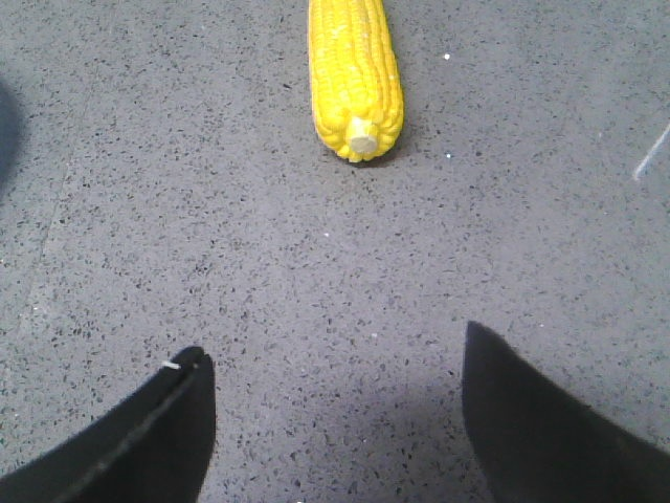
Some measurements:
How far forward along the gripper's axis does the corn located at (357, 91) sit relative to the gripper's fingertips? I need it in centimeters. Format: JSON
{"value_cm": 17.7}
